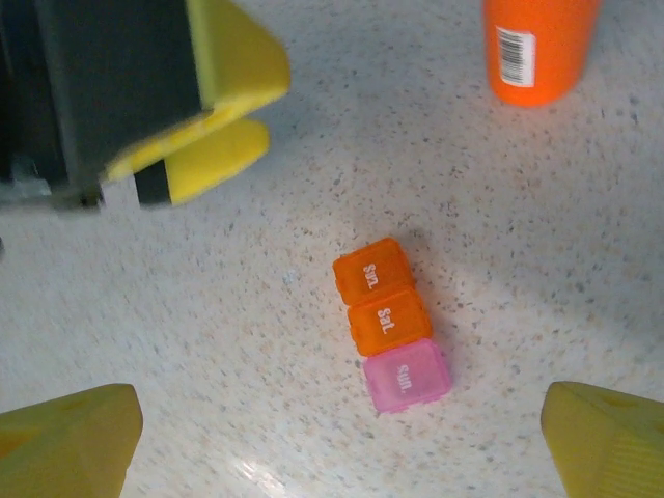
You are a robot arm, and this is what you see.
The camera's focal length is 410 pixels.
Judging by the photo, is the orange bottle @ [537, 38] left of the gripper fingertips or right of them?
Answer: right
What direction should the gripper shift laterally to get closer to the small white label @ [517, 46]?
Answer: right
Determine whether a 7 cm forward translation of the gripper moves the fingertips beyond the point level with the small white label.
Answer: nope
